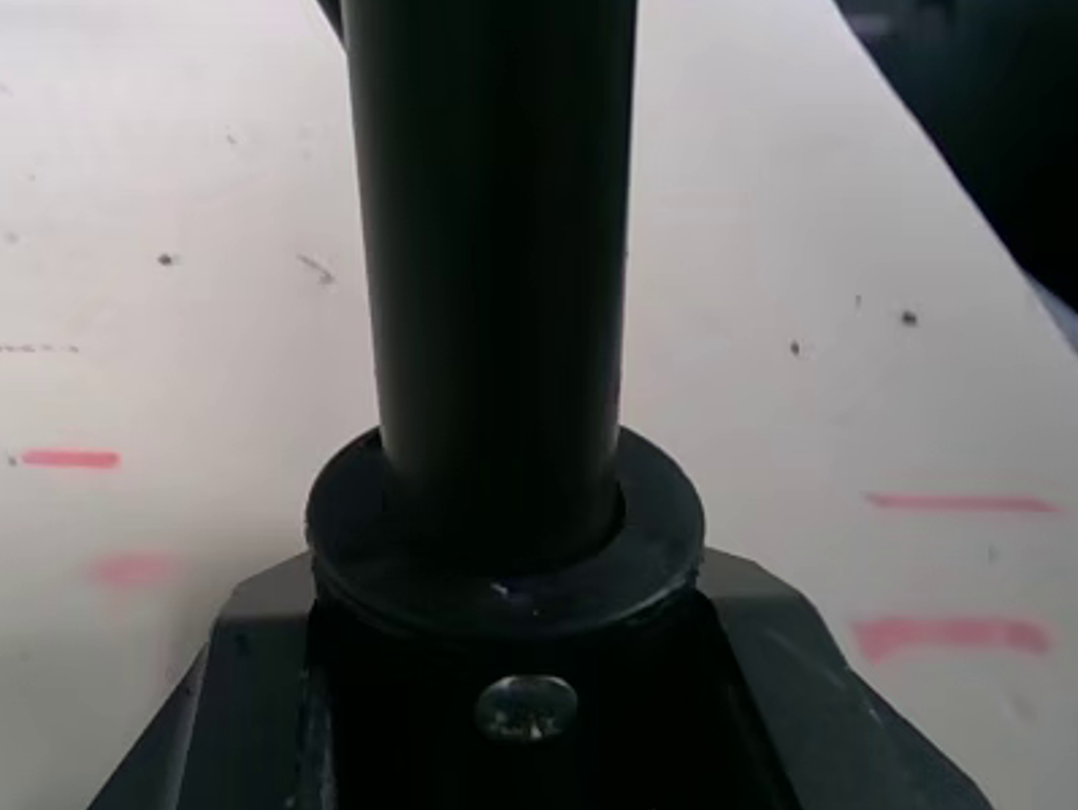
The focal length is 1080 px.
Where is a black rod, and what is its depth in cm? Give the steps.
Pixel: (510, 372)
Endpoints: (364, 196), (624, 196)
Span in the image = 624 - 364 = 260 px
Physical span ~ 1.5 cm
Distance from the camera = focal length * physical span / span in the image = 1080 * 1.5 / 260 = 6.2 cm
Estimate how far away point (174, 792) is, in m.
0.06
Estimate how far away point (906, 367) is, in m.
0.14
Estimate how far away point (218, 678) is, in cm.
7.0
